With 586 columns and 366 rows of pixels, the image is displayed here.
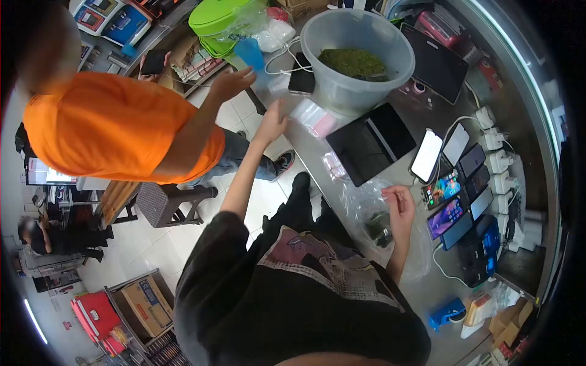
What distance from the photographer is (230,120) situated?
4.427 feet

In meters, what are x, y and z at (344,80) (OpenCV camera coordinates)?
(0.108, -0.193, 0.297)

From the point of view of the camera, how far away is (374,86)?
290 millimetres

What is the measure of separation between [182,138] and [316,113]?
37.0 cm

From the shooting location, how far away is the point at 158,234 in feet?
4.91

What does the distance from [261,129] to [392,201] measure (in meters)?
0.33

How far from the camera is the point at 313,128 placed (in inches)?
20.16

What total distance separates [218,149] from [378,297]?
0.55 meters

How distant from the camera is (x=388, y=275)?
31.9cm

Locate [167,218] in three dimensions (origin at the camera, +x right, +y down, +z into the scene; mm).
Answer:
(-733, 211, 985)

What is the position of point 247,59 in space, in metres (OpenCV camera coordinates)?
(-0.134, -0.434, 0.541)

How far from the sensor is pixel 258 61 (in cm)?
54.0

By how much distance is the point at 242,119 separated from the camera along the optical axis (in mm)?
1381

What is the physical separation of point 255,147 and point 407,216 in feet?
1.14

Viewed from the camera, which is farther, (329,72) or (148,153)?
(329,72)

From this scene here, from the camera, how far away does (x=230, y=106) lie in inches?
53.31

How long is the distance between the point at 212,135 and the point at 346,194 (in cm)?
41.5

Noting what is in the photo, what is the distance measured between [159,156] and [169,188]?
0.90 metres

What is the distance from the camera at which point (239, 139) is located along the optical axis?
2.091 feet
